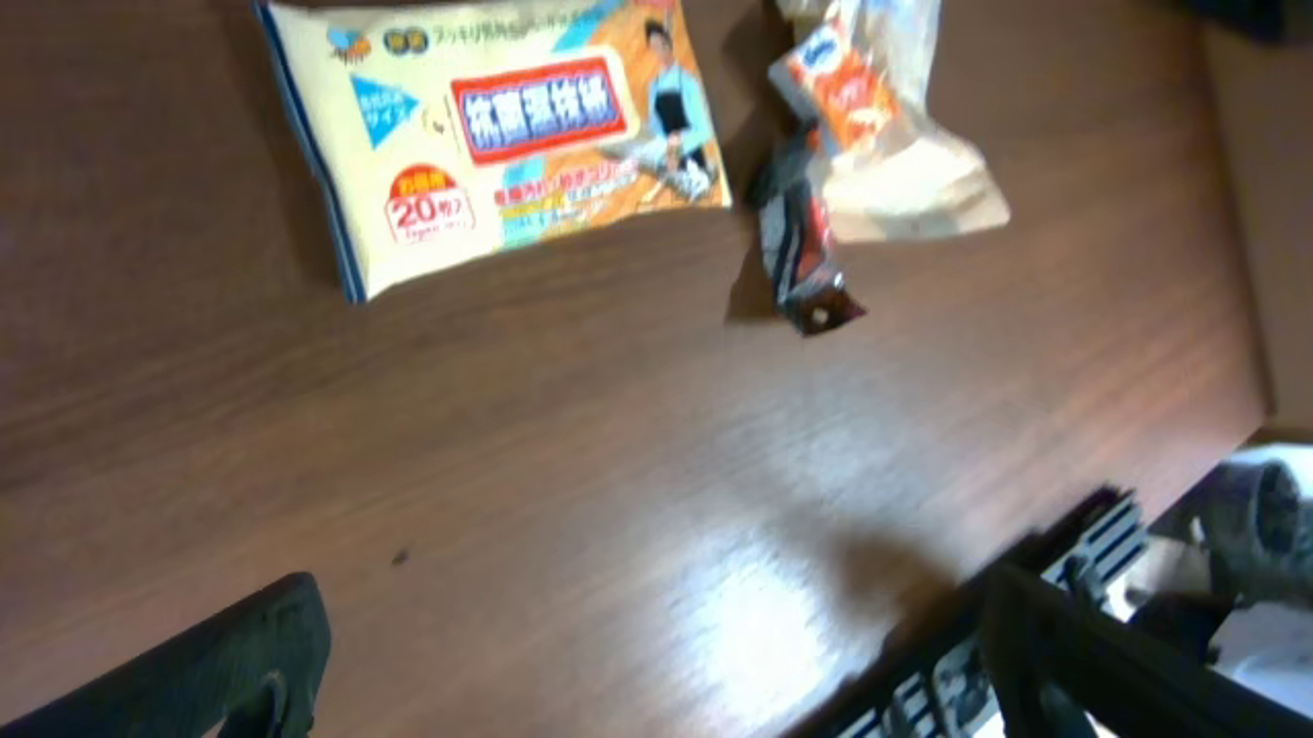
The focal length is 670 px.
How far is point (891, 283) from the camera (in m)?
0.491
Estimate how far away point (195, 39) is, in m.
0.294
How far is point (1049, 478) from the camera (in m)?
0.573
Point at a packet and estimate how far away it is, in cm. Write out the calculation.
Pixel: (503, 119)
Opposite edges: (306, 153), (691, 54)
Span in the image = √((691 − 306)² + (153 − 54)²) = 398 px
Real span ≈ 20.7 cm
Distance from the camera = focal length × real span / span in the image = 670 × 20.7 / 398 = 34.8 cm
